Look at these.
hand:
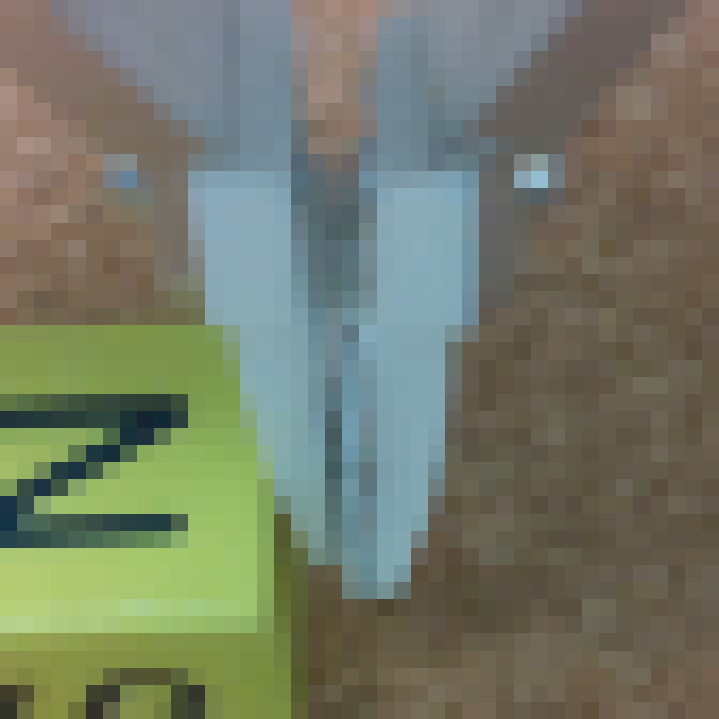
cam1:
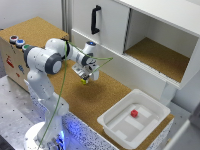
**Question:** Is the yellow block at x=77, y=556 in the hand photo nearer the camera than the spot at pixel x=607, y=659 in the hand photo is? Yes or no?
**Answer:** No.

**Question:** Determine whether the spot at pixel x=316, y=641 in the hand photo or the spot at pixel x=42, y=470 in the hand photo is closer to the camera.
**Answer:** The spot at pixel x=316, y=641 in the hand photo.

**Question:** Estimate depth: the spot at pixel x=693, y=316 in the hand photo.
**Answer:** 0.216m.

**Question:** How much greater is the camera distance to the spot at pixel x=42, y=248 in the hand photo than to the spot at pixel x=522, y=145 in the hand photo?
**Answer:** 0.031m.

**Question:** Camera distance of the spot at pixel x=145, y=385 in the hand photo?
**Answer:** 0.252m.

